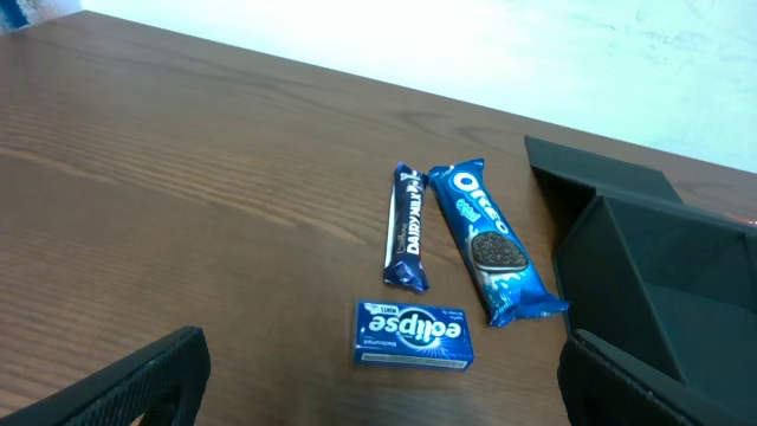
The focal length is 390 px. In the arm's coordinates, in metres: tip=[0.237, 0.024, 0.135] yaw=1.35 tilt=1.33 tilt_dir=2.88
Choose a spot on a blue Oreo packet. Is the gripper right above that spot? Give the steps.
Blue Oreo packet: at (500, 266)
Spot straight below the gripper: below the image
Offset right in the image ≈ 0.111 m
Offset up in the image ≈ 0.142 m
Image right, in the arm's axes = (cos(yaw), sin(yaw)) = (cos(1.35), sin(1.35)) = (0.219, 0.976)
Image up, in the arm's axes = (-sin(yaw), cos(yaw)) = (-0.976, 0.219)
Move = offset right × image right + offset up × image up = 0.111 × (0.219, 0.976) + 0.142 × (-0.976, 0.219) = (-0.114, 0.139) m
Goal = tip + move = (0.237, 0.024) + (-0.114, 0.139) = (0.123, 0.163) m
Length of the move = √((-0.114)² + 0.139²) = 0.180 m
Lined up (within 0.02 m)? 0.180 ≥ 0.02, so no
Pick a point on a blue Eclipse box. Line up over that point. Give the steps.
Blue Eclipse box: at (408, 335)
Spot straight below the gripper: below the image
Offset right in the image ≈ 0.042 m
Offset up in the image ≈ 0.085 m
Image right, in the arm's axes = (cos(yaw), sin(yaw)) = (cos(1.35), sin(1.35)) = (0.219, 0.976)
Image up, in the arm's axes = (-sin(yaw), cos(yaw)) = (-0.976, 0.219)
Move = offset right × image right + offset up × image up = 0.042 × (0.219, 0.976) + 0.085 × (-0.976, 0.219) = (-0.074, 0.060) m
Goal = tip + move = (0.237, 0.024) + (-0.074, 0.060) = (0.163, 0.084) m
Length of the move = √((-0.074)² + 0.060²) = 0.095 m
Lined up to begin with (within 0.02 m)? 0.095 ≥ 0.02, so no
